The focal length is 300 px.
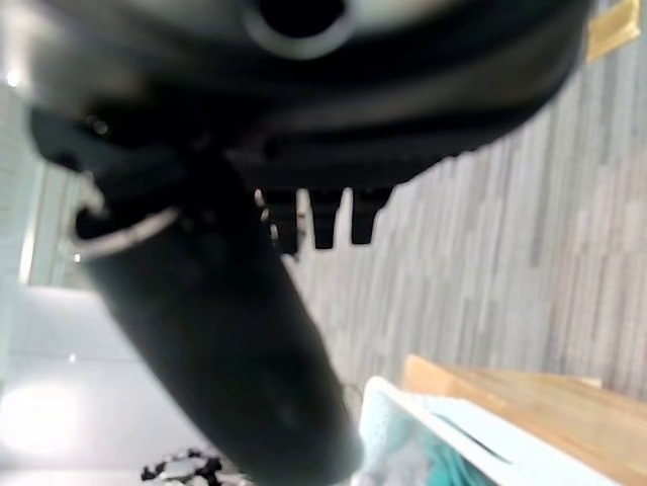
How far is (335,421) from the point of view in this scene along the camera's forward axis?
0.090 metres

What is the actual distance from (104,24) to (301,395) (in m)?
0.083

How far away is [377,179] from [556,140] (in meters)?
0.935

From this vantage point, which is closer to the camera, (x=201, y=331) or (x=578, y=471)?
(x=201, y=331)

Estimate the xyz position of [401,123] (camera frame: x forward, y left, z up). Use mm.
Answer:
(57, -15, 25)

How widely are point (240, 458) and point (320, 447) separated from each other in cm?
2.3

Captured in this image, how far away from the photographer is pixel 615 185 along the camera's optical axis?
61.9cm

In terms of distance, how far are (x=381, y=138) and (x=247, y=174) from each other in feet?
0.096

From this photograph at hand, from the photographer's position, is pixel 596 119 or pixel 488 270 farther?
pixel 488 270

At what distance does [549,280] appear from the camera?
71.8 cm

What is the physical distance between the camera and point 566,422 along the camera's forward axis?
0.317 m

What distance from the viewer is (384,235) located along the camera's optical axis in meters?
1.545

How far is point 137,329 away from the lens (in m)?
0.062

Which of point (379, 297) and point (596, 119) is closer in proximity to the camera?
point (596, 119)

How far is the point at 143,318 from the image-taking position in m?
0.060

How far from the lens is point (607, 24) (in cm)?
67.1

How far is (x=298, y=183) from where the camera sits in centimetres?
7.2

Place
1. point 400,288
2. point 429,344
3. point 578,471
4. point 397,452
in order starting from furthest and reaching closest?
point 400,288 → point 429,344 → point 397,452 → point 578,471

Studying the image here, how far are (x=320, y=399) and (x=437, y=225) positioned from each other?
1164 millimetres

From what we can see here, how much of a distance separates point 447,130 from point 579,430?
39.1cm

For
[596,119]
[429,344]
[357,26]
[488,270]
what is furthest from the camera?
[429,344]

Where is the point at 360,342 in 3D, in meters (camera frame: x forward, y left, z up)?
(1.592, -0.207, -0.464)

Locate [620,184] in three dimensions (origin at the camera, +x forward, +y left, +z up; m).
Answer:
(0.610, -0.612, 0.142)
